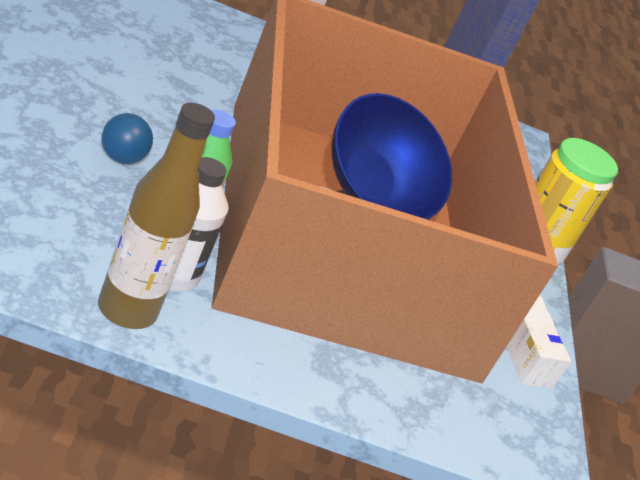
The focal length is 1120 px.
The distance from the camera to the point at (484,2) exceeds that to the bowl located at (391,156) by 1.42m.
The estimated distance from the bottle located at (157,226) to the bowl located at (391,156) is 0.41m.
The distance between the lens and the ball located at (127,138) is 1.22m.
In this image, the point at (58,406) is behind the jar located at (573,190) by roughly 0.70m.
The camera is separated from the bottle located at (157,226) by 0.99m.
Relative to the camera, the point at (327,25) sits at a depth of 1.36m.
